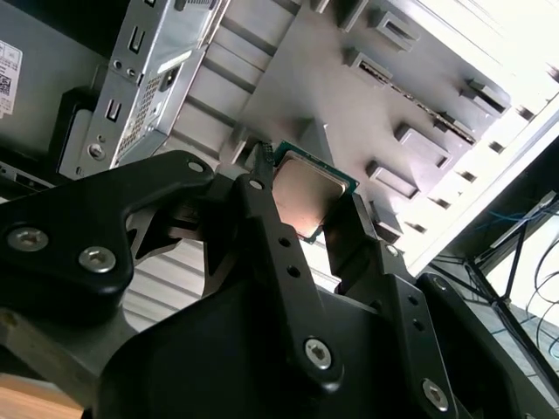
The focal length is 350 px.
Who is nearer to the camera, the cpu located at (x=310, y=185) or the point at (x=465, y=161)? cpu located at (x=310, y=185)
Find the depth of the point at (x=493, y=76). Give it in cm. No need to be exact. Just the number. 32
is the point at (x=204, y=150) behind the point at (x=71, y=197) depth-wise
Yes or no? Yes
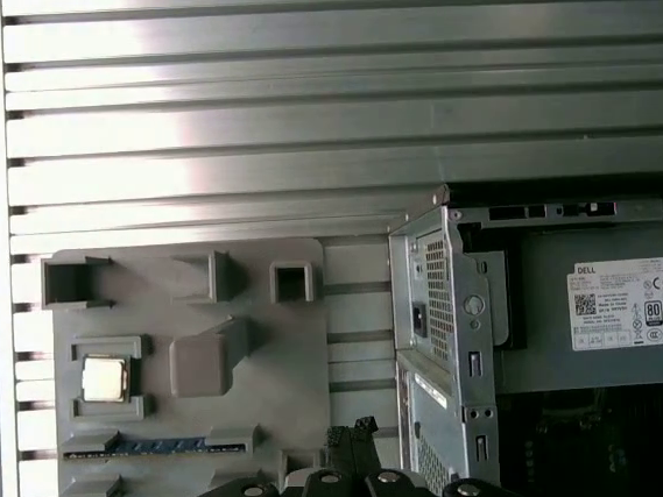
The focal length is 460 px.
Who is nearer to the camera, the point at (x=611, y=40) or the cpu located at (x=105, y=380)? cpu located at (x=105, y=380)
Find the depth of the point at (x=42, y=25). Give it in cm. No need to be exact. Just the number. 38
is the fixture pocket located at (x=105, y=342) behind the point at (x=548, y=225) depth-wise
Yes or no? Yes
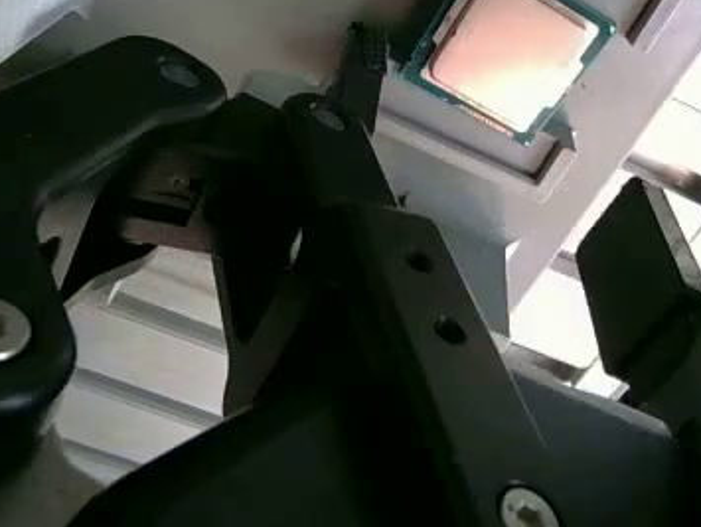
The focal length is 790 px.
Find the depth of the point at (x=388, y=22). Give it in cm. No need to be exact. Just the number. 19
is the cpu located at (x=500, y=48) behind the point at (x=463, y=397) depth-wise
Yes or no? Yes
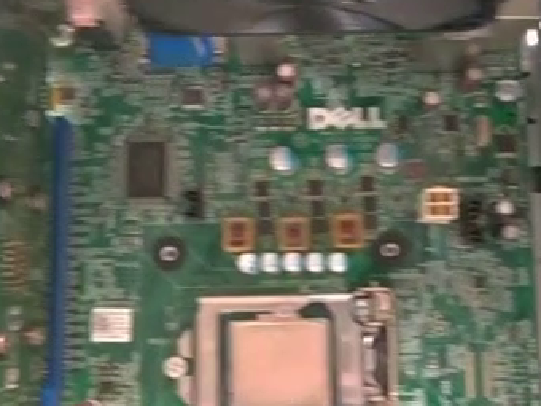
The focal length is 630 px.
Find the depth of the metal-framed socket located at (x=374, y=365). Give it in cm. No need to be exact. Just the number. 21
